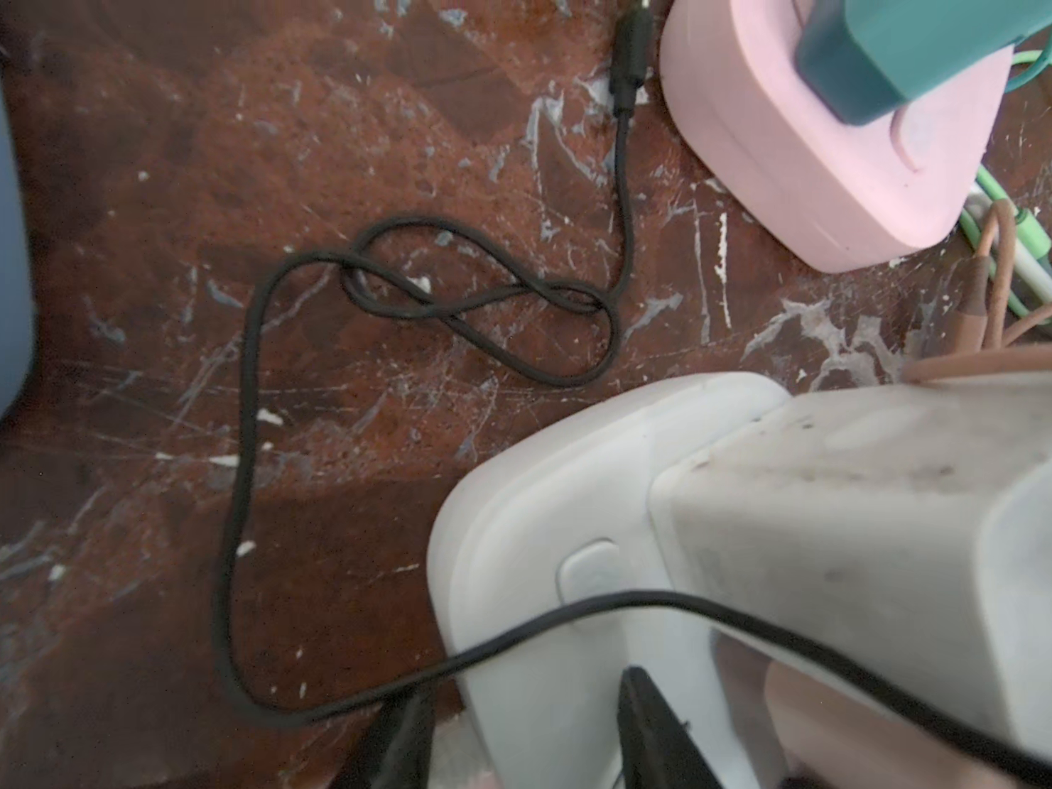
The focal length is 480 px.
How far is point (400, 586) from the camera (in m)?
0.111
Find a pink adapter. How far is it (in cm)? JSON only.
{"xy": [857, 193], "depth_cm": 12.3}
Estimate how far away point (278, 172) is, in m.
0.101
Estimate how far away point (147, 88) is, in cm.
9.3
